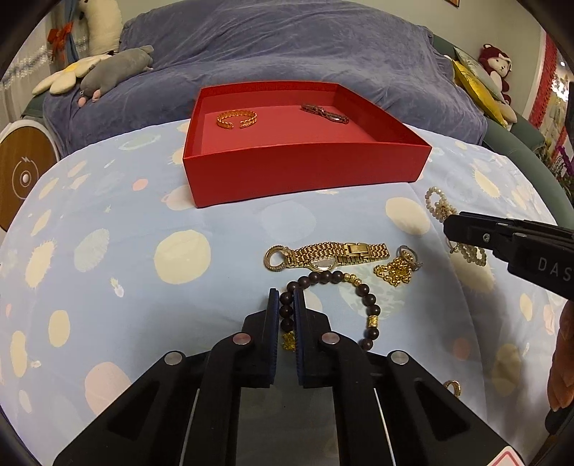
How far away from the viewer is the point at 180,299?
0.420 ft

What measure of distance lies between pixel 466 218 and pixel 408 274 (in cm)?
6.1

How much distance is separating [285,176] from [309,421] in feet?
0.564

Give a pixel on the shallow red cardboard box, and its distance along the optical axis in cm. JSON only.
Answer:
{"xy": [305, 172], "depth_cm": 17.8}

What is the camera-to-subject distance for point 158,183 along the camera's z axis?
0.643 feet

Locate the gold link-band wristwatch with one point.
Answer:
(327, 253)

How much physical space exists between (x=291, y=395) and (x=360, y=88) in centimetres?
89.8

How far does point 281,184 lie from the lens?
181 mm

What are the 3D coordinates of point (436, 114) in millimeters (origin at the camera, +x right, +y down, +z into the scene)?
(660, -566, 706)

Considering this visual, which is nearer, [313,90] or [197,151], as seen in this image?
[197,151]

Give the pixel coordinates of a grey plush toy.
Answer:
(115, 70)

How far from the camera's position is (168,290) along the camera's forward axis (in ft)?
0.428

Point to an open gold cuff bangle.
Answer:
(237, 119)

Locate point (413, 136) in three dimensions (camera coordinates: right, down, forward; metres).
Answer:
(0.145, -0.121, 0.207)

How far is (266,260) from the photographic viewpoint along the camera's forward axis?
149 millimetres

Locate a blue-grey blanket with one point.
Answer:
(287, 47)

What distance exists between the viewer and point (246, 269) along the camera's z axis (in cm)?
14.6

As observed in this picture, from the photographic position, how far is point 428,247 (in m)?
0.167

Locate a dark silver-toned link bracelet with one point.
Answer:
(325, 114)

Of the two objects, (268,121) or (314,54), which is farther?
(314,54)

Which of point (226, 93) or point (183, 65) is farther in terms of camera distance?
point (183, 65)

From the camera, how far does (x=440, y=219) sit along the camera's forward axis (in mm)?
142

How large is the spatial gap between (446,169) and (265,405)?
0.333m
